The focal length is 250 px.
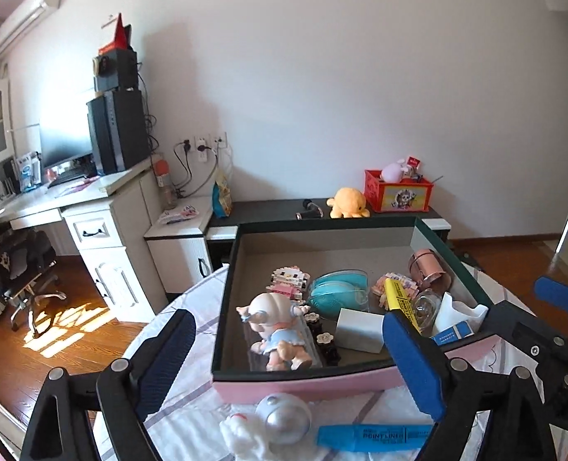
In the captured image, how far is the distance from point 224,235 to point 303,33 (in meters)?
1.067

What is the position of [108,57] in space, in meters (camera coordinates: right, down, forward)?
(-0.777, -0.781, 0.726)

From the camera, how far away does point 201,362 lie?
0.223 metres

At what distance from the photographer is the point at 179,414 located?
0.169 metres

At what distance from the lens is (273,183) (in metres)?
1.354

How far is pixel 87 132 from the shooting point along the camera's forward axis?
3.214 feet

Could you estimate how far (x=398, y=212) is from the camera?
1206 mm

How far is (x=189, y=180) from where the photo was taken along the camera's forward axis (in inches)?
50.89

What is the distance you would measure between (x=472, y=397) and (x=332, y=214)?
1133 millimetres

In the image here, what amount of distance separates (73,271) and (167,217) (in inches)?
47.47

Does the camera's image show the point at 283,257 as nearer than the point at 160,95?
Yes

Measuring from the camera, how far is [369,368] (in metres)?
0.165

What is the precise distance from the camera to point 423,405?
2.30 inches

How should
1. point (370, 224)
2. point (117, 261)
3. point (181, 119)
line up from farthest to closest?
point (181, 119)
point (117, 261)
point (370, 224)

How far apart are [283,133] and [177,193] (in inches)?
25.88

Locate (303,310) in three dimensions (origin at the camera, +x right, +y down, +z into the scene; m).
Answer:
(0.016, 0.066, 0.200)

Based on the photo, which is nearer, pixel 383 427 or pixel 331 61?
pixel 383 427

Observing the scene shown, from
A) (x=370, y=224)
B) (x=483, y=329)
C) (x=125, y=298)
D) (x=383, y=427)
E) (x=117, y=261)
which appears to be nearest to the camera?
(x=383, y=427)

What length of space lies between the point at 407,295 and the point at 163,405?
0.281 meters

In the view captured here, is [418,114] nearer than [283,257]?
No

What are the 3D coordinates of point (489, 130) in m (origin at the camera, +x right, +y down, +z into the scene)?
(1.366, -0.693, 1.188)

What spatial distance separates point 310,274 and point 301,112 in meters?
1.068

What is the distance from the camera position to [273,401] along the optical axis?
15.3cm
